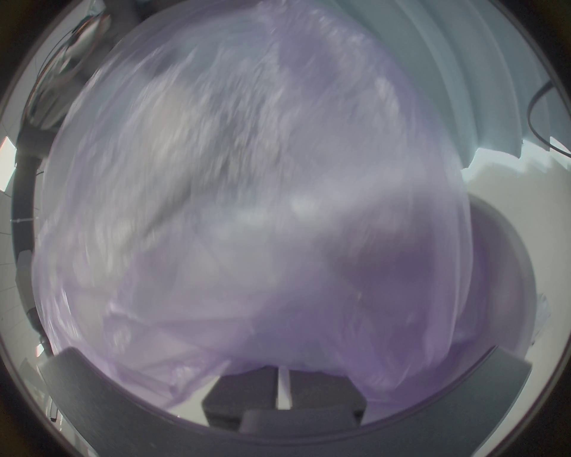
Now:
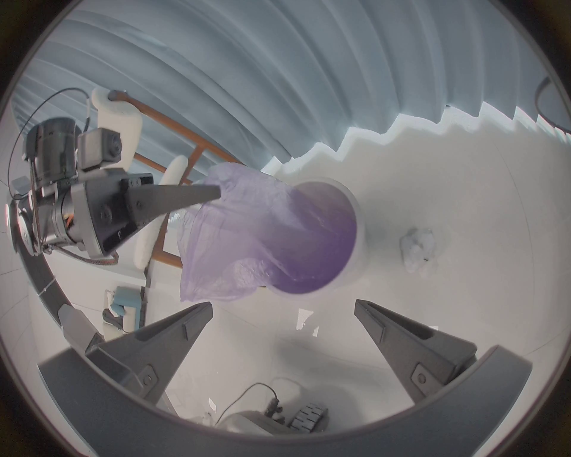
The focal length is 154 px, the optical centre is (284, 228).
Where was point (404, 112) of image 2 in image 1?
[485, 147]
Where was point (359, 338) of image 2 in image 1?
out of view
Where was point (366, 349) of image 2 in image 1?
out of view
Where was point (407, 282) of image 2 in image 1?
out of view
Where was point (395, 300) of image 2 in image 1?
out of view
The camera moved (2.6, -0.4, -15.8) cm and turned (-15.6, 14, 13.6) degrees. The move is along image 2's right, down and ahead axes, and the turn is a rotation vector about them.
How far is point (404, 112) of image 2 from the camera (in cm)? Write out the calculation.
Match in image 1: (485, 147)
Lens distortion: too large to triangulate
Depth by eye ≈ 39.6 cm
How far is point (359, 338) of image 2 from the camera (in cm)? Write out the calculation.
Match in image 1: out of view, so can't triangulate
Depth by eye ≈ 31.7 cm
